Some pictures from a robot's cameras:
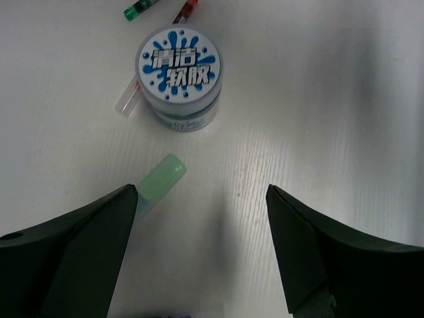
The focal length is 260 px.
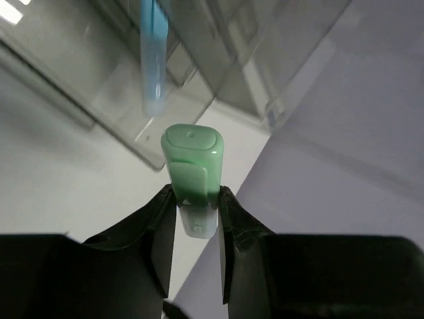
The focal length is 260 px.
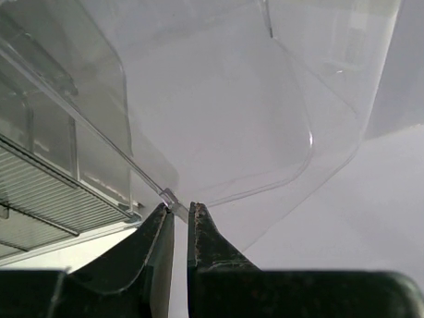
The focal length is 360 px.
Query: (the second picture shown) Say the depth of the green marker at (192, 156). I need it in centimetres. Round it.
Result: around 11 cm
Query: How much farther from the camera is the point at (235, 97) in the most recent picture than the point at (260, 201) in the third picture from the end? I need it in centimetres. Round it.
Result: 27 cm
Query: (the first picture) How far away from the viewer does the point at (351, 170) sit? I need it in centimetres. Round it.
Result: around 25 cm
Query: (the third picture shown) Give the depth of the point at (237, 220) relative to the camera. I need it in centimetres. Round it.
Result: around 78 cm
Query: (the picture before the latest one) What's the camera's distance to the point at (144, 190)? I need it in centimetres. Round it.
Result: around 40 cm
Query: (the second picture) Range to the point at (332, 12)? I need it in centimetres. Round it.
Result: around 25 cm
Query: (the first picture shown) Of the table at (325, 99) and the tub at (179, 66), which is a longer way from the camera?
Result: the table
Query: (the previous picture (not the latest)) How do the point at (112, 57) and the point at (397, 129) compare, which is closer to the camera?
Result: the point at (112, 57)
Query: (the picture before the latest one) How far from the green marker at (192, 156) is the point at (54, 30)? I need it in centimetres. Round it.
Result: around 20 cm
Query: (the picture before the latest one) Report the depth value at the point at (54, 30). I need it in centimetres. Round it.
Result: around 22 cm
